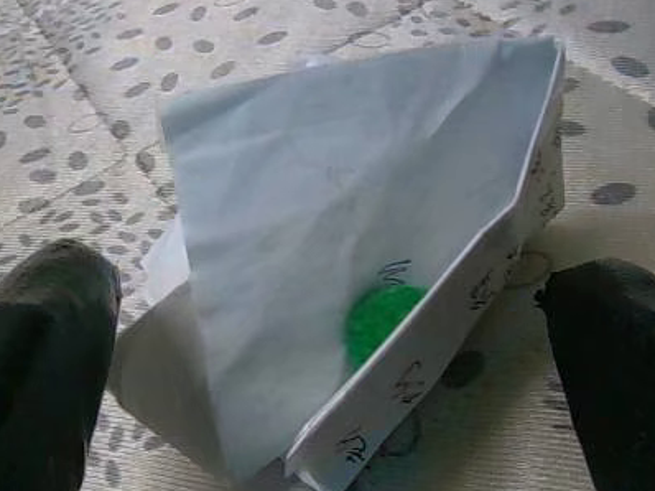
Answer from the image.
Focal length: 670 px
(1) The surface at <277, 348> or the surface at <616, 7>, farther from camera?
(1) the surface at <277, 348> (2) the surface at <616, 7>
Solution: 2
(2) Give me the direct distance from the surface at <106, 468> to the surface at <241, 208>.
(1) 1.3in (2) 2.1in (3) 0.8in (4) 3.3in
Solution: 2
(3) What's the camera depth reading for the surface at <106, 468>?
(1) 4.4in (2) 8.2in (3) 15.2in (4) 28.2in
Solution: 1
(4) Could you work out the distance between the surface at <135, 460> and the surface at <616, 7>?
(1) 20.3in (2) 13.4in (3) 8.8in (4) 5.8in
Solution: 4
